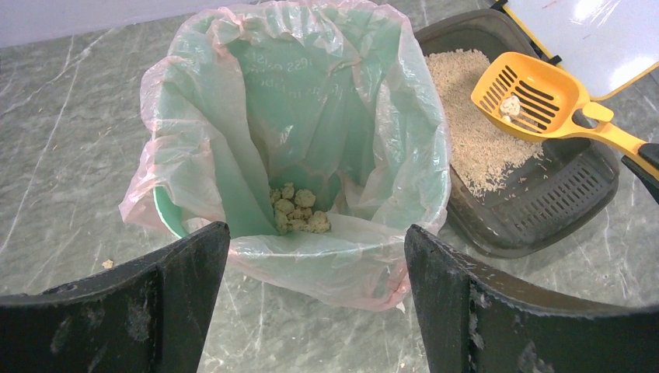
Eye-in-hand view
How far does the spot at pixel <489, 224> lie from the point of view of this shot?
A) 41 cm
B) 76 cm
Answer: A
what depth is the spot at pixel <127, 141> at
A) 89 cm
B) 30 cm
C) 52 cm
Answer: C
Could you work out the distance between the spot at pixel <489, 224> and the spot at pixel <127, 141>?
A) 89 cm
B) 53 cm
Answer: B
